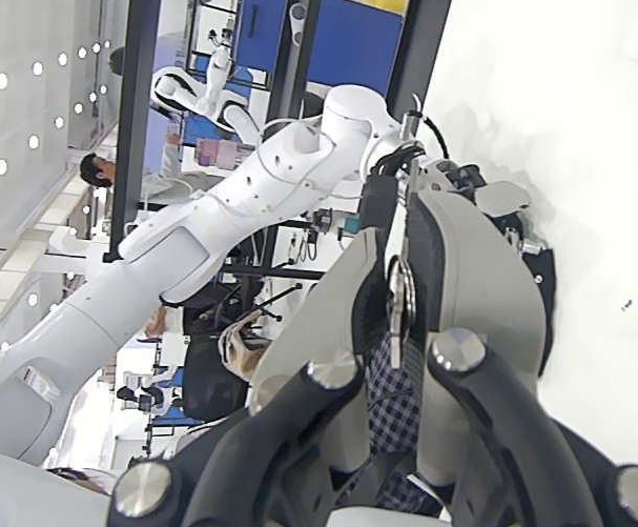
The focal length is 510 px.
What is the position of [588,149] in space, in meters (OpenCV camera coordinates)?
(0.246, -0.105, 0.428)

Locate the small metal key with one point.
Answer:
[397, 285]

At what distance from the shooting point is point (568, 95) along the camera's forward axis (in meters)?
0.458

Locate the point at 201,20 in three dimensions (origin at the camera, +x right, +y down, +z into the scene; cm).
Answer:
(-107.3, -215.3, 454.4)

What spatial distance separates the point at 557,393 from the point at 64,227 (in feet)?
21.706

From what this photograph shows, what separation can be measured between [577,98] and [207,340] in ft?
8.580

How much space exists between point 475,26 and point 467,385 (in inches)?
26.41

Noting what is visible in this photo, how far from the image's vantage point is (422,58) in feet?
4.151

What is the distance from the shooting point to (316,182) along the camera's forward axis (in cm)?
63.6

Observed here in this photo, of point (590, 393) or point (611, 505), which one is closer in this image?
point (611, 505)

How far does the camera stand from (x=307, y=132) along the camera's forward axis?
61.6 cm

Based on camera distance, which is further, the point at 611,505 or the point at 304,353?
the point at 304,353

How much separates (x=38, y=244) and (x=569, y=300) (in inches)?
271.17

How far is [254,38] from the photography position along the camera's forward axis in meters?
2.201

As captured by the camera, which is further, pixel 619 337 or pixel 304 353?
pixel 619 337

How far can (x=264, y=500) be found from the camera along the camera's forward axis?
7.0cm

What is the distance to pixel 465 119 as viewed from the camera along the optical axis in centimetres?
64.6

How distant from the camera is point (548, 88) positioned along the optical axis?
48.5 cm
